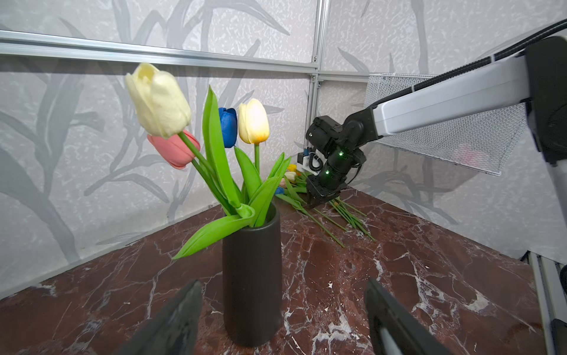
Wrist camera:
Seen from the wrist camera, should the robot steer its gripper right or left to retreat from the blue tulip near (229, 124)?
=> right
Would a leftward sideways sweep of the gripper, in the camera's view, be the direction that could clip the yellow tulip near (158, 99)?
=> yes
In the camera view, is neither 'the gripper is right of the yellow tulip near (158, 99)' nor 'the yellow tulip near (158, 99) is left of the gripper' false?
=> yes
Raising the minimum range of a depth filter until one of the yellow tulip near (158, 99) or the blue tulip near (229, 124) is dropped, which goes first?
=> the yellow tulip
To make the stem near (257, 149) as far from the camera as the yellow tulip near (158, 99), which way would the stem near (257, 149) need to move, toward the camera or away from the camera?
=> toward the camera
